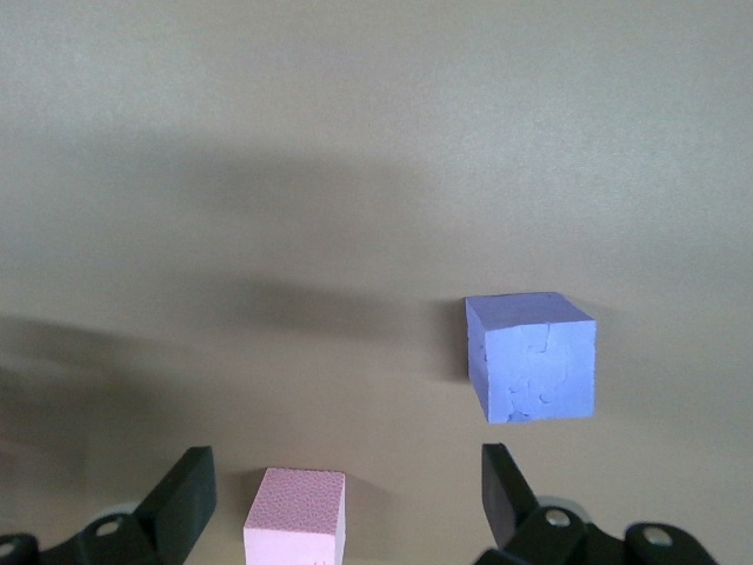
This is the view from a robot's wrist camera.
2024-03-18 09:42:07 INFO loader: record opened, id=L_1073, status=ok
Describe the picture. Two coloured blocks sit on a plain, shadowed surface, with two black gripper fingers reaching in from the bottom edge.
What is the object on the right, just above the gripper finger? It is a blue block with a cracked-looking surface.
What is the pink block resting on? The pink block is resting on a plain greyish-beige surface.
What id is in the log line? The id in the log line is L_1073.
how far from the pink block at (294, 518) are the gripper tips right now 17.0 cm.
